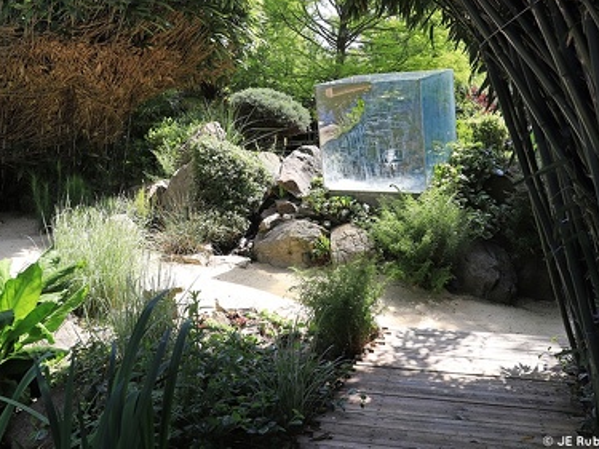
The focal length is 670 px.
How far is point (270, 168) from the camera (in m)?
7.316
